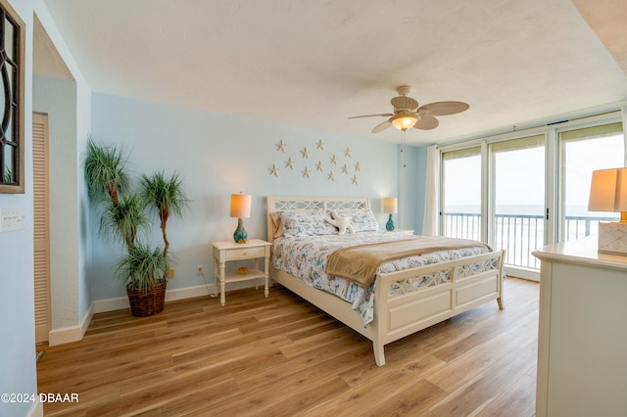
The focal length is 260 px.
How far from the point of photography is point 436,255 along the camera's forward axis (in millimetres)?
2451

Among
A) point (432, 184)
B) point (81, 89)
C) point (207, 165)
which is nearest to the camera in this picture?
point (81, 89)

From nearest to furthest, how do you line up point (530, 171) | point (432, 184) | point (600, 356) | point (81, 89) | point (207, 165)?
point (600, 356) → point (81, 89) → point (207, 165) → point (530, 171) → point (432, 184)

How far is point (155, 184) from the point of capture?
9.77 ft

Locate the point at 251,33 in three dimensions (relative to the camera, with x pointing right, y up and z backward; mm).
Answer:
(-457, 1285, -1898)

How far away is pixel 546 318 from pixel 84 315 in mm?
3581

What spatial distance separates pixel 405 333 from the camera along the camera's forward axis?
2.15 metres

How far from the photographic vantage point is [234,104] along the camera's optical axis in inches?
127

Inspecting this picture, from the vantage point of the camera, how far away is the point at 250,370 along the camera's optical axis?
75.7 inches

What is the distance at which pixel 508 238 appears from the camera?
464 cm

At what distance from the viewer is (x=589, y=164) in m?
3.55

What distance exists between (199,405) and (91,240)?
2275 millimetres

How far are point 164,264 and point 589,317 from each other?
131 inches

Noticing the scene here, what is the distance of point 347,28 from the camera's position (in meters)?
1.83

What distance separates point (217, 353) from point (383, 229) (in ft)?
12.6

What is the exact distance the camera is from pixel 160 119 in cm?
321

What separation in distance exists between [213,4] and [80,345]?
2.87 m

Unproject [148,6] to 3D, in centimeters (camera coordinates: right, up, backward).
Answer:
(-105, 129, -165)

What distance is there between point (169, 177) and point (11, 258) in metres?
2.17

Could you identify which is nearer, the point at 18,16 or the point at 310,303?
the point at 18,16

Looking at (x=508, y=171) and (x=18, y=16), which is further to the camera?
(x=508, y=171)

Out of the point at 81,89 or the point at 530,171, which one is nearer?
the point at 81,89

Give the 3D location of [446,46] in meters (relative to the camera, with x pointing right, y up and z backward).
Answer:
(1.04, 1.27, -2.02)
